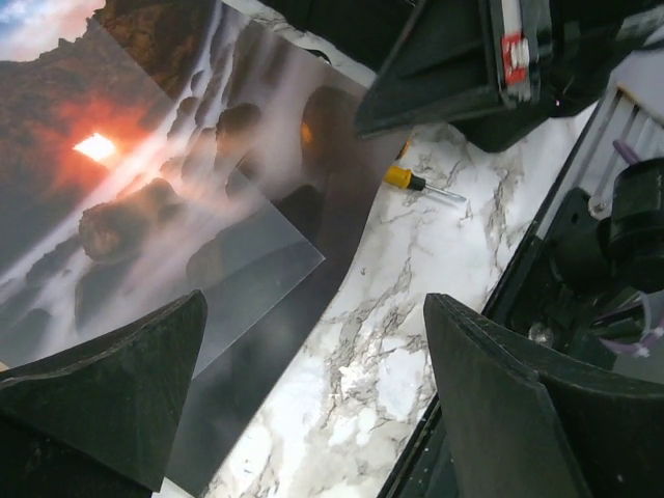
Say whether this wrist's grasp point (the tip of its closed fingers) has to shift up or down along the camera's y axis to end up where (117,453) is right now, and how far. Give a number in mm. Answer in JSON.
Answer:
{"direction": "down", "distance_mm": 25}

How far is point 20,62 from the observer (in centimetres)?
31.8

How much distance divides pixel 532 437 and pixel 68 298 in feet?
0.966

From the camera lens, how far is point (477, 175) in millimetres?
419

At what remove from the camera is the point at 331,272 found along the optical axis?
1.101ft

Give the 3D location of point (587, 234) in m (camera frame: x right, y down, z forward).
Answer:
(0.224, -0.017, 0.357)

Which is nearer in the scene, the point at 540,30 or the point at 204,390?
the point at 540,30

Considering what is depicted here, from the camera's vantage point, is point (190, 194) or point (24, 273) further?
point (190, 194)

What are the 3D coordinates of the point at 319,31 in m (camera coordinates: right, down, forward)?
(-0.016, -0.226, 0.411)

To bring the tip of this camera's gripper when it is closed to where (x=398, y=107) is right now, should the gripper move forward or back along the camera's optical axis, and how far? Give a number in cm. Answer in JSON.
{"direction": "forward", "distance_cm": 7.0}

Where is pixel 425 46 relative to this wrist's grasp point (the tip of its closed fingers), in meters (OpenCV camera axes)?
(0.053, -0.125, 0.058)

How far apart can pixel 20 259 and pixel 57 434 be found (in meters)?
0.263

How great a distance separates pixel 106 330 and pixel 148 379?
202 mm

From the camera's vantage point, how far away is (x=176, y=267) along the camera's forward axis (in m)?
0.300

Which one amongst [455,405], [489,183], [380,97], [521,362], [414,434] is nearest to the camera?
[521,362]

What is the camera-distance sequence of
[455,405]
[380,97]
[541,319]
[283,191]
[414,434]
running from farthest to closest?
1. [541,319]
2. [283,191]
3. [414,434]
4. [380,97]
5. [455,405]

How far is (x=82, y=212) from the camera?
0.293 metres

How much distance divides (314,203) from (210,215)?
3.41 inches

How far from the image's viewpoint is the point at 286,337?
30.7 cm

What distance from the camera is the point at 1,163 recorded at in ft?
0.948

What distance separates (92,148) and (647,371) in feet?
1.760

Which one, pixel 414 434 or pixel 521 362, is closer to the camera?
pixel 521 362

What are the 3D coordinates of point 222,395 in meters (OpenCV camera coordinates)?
(-0.078, 0.098, 0.281)

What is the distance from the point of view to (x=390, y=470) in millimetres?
298

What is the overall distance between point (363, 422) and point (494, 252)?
205 millimetres

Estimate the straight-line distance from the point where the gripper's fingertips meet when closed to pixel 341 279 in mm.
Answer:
187

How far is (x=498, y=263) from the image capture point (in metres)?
0.390
